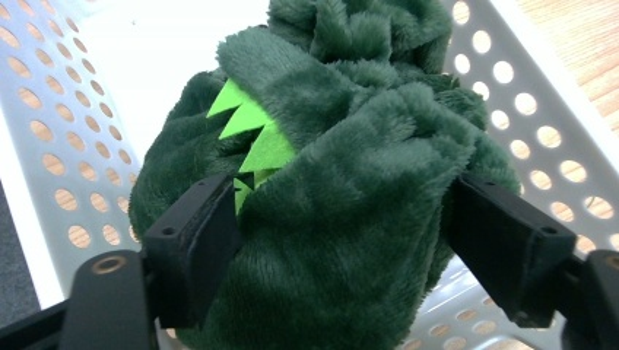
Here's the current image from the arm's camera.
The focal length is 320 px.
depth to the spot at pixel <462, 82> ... 13.7 cm
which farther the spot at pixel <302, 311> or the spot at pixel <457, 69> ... the spot at pixel <457, 69>
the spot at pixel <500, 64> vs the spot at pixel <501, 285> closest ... the spot at pixel <501, 285>
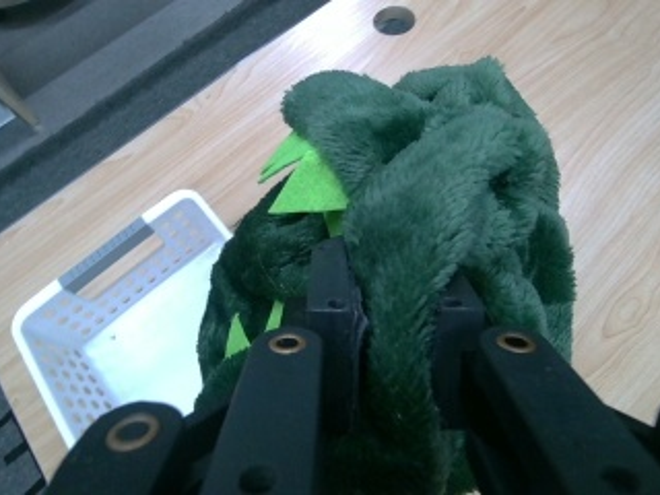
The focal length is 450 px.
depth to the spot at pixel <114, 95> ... 134.1 cm
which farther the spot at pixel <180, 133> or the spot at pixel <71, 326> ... the spot at pixel <180, 133>
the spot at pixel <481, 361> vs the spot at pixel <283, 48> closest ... the spot at pixel <481, 361>
